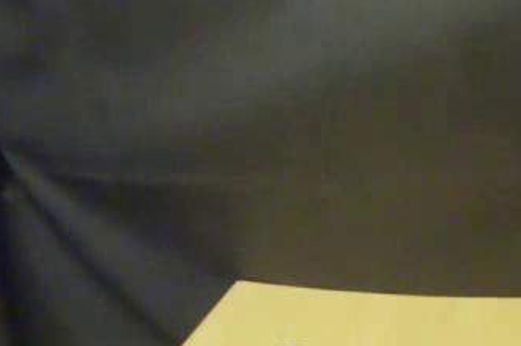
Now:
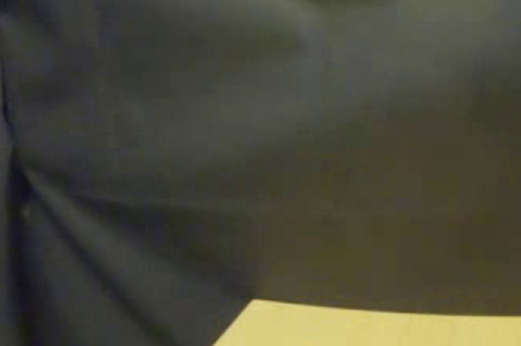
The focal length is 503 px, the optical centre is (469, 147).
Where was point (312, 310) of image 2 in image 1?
[299, 292]
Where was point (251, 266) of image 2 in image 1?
[233, 245]
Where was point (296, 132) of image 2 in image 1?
[276, 98]
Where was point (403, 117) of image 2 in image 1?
[393, 78]
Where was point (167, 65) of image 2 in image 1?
[140, 31]
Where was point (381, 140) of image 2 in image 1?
[369, 105]
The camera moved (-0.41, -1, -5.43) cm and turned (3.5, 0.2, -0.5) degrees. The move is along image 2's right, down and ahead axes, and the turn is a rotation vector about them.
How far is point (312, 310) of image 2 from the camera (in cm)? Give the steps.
In image 1: (299, 292)
Lens distortion: too large to triangulate
Depth by eye ≈ 66.5 cm
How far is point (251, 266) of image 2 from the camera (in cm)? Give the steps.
In image 1: (233, 245)
Lens distortion: too large to triangulate
Depth by eye ≈ 62.6 cm
